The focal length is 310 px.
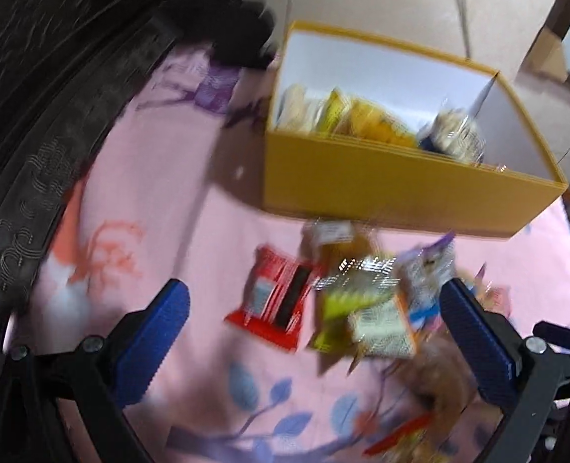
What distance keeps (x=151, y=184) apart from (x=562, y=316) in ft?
1.824

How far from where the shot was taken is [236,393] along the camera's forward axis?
23.6 cm

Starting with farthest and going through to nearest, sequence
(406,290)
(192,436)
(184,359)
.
(406,290) > (184,359) > (192,436)

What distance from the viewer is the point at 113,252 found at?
26.7cm

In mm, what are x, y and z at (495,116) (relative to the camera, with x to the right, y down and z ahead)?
(316, -167, 359)

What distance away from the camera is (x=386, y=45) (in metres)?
0.340

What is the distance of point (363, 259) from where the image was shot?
269 millimetres

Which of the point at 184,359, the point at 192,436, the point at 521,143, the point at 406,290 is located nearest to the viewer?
the point at 192,436

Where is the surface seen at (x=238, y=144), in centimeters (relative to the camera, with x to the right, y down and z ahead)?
(-5.9, -10.8, 37.0)

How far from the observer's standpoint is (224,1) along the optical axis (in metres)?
0.353

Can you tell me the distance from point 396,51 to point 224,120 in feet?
0.839

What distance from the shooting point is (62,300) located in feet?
0.815

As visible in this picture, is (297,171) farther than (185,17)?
No

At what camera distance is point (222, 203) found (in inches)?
12.72

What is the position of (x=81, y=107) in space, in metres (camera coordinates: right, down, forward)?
(-0.228, -0.125, 0.263)

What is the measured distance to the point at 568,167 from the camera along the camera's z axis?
1.965 ft

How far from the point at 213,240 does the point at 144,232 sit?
0.254ft

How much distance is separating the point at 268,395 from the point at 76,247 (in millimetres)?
242

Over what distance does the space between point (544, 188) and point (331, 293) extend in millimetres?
246

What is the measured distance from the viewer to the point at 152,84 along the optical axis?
1.363ft

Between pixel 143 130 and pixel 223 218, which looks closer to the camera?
pixel 223 218

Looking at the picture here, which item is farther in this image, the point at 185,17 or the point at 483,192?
the point at 185,17

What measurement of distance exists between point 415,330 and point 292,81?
0.369 metres
